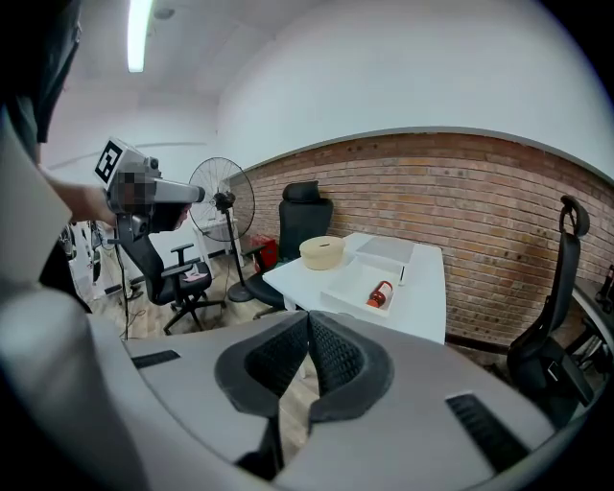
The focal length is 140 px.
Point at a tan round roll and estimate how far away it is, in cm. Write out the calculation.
Position in the image: (321, 250)
Opposite edges: (300, 253), (342, 253)
Apparent span = 342 - 300 = 42 px
Actual span ~ 18.1 cm
Distance = focal length * actual span / apparent span = 140 * 18.1 / 42 = 60.3 cm
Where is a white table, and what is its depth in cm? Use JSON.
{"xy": [426, 298], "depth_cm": 36.6}
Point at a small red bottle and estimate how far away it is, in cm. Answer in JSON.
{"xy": [380, 293], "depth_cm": 35.0}
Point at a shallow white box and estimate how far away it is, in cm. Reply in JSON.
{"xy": [350, 285], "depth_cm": 45.7}
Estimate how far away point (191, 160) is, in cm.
200.7
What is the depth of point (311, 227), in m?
1.18
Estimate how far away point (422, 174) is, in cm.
70.7
